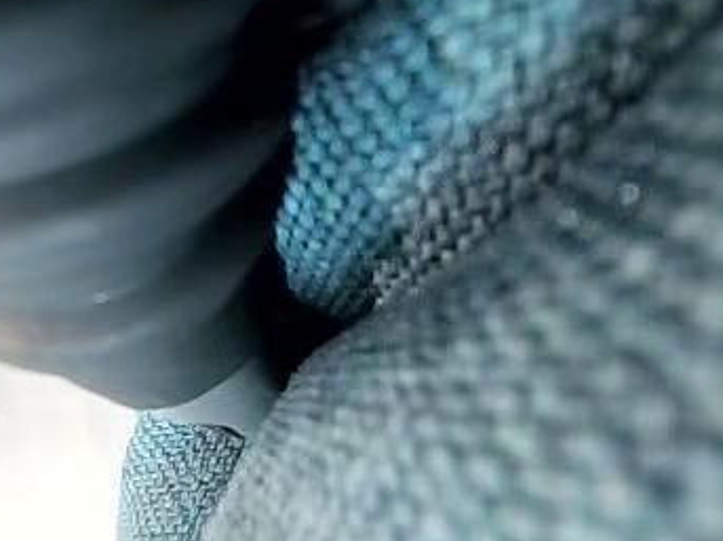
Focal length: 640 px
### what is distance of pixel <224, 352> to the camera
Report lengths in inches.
2.8 inches

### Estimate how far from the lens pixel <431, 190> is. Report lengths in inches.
2.4 inches

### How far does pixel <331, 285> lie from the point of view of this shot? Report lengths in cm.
6.9 centimeters

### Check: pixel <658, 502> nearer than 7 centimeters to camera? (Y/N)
Y

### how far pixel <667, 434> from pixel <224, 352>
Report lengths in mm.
47 millimeters

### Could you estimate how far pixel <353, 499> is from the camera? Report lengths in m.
0.053 meters

